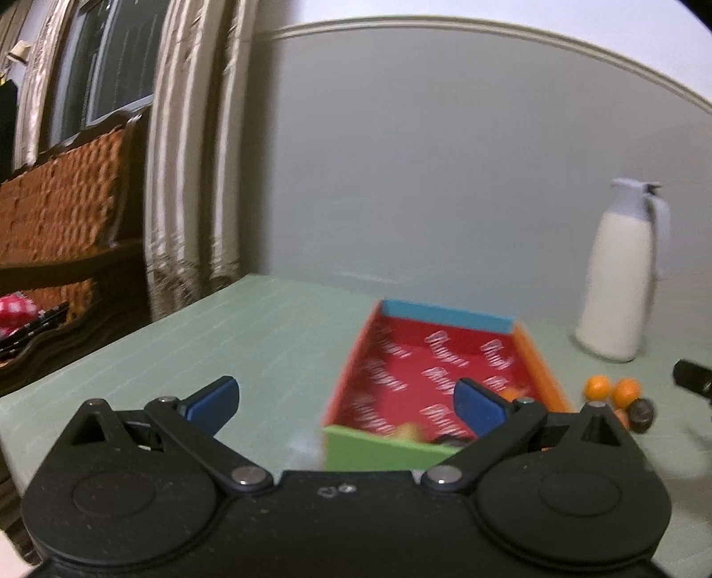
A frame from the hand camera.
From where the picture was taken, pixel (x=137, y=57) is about 88.7 centimeters away.
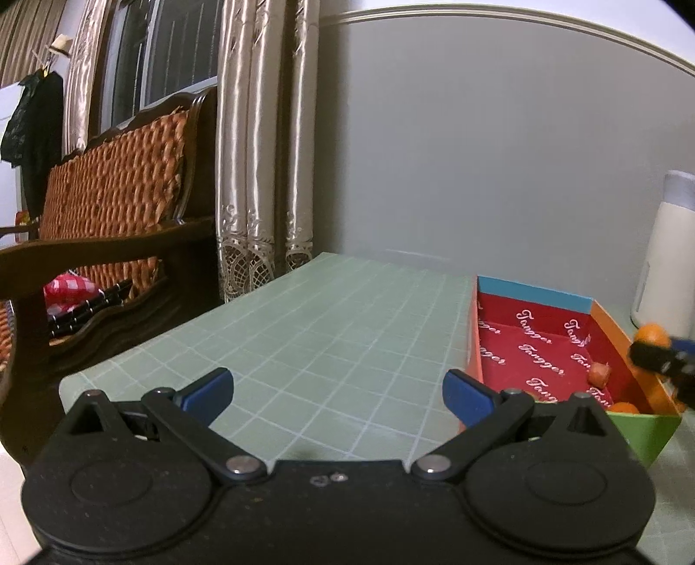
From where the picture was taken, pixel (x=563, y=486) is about 4.4 centimeters away.
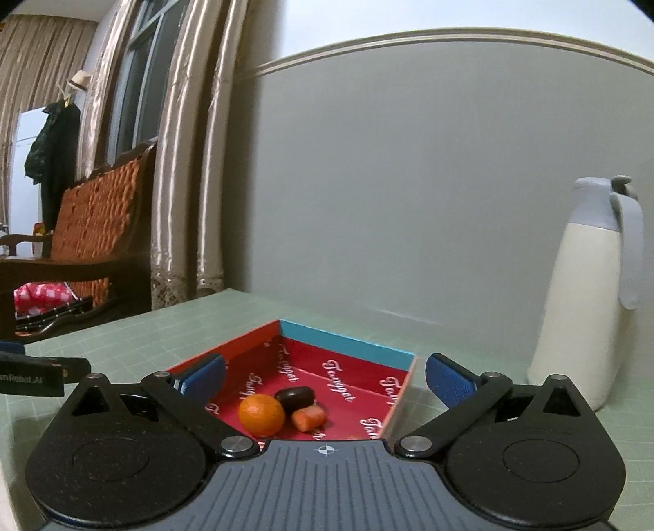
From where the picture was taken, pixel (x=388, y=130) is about 48.1 centimeters away.
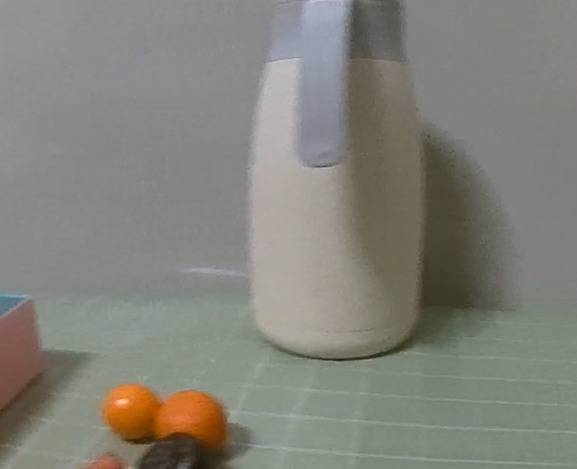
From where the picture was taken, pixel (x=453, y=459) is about 27.3 centimeters away.
